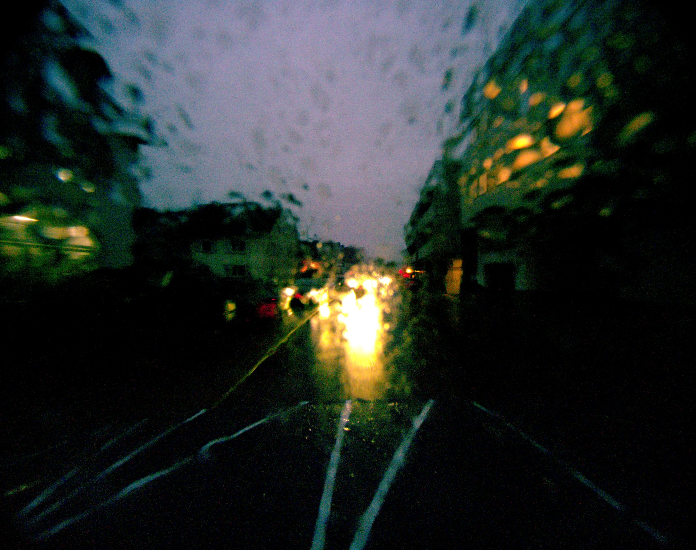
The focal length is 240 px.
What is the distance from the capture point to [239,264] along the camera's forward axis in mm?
24298

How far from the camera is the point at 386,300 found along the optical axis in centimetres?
1703

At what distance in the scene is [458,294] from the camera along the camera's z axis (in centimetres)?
2195

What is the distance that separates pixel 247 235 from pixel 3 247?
17.5 meters

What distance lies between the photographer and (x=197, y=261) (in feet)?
82.4

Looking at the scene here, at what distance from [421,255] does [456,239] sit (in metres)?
7.32

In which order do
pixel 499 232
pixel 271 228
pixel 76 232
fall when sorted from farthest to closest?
pixel 271 228 → pixel 499 232 → pixel 76 232

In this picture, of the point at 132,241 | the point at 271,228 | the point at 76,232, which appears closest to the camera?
the point at 76,232

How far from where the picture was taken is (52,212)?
7130 millimetres

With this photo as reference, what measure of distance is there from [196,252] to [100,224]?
1786 cm

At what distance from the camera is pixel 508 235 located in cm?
1113

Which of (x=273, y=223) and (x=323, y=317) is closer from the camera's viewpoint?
(x=323, y=317)

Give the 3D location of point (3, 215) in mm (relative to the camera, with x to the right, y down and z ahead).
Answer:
(-8616, -1538, 6087)

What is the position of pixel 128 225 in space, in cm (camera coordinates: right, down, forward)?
(-879, -209, 975)

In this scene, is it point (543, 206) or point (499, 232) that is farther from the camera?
point (499, 232)

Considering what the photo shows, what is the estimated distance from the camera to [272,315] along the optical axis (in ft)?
21.5

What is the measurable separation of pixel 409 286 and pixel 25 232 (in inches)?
1077

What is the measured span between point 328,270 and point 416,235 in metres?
21.6

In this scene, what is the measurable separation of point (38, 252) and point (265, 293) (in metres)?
6.70

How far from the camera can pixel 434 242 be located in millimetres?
19575

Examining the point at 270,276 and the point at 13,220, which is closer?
the point at 13,220

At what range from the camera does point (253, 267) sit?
78.9ft

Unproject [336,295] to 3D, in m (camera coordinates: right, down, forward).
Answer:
(-1.13, 1.58, 22.06)
